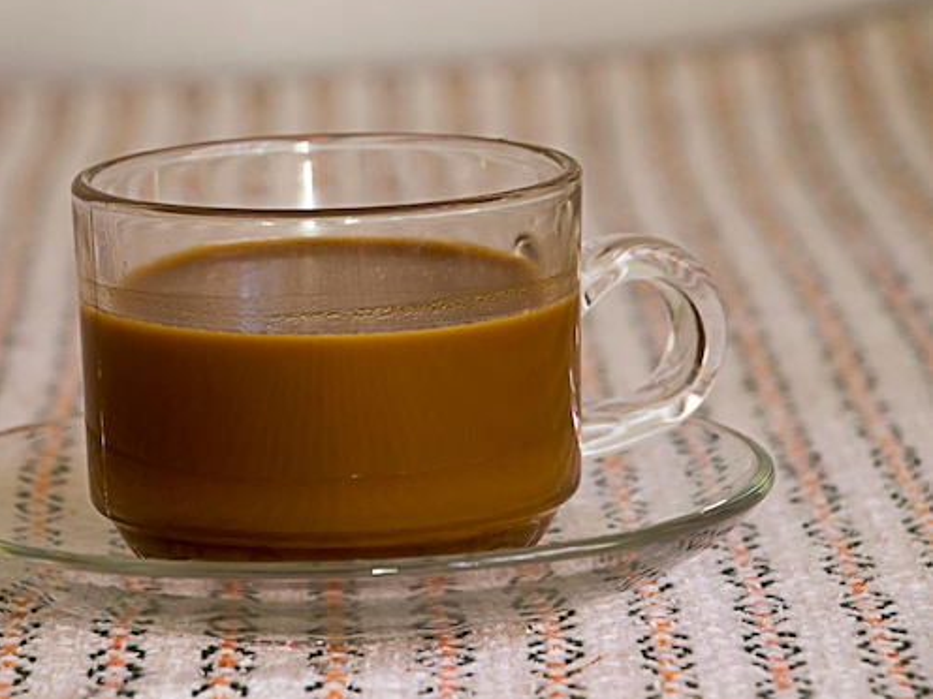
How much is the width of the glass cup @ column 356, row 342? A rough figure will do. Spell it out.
Six centimetres.
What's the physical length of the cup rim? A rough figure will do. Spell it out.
Eight centimetres.
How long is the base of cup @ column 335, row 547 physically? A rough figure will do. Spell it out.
Six centimetres.
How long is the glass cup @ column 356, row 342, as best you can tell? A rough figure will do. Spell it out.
Ten centimetres.
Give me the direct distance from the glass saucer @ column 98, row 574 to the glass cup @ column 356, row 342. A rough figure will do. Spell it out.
Five centimetres.
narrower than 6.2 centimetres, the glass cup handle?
Yep.
